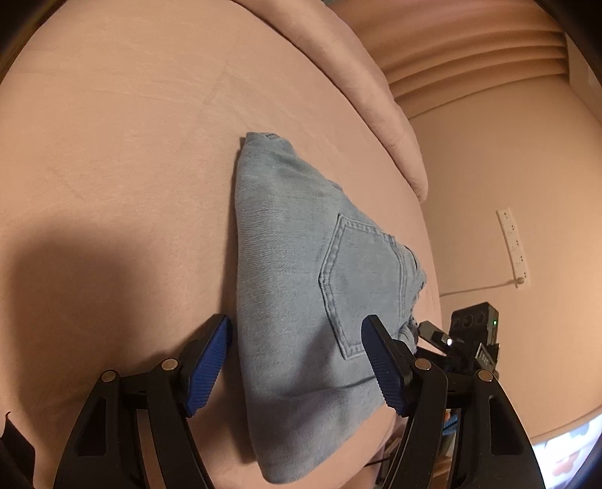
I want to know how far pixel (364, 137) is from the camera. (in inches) That's 16.8 inches.
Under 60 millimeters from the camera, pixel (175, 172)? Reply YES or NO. NO
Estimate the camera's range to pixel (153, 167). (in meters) 0.098 meters or so.
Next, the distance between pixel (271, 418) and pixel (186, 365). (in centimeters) About 5.4 centimeters, straight-line.
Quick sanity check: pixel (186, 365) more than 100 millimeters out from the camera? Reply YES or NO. NO
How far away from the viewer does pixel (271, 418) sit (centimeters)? Around 9.6 centimeters.
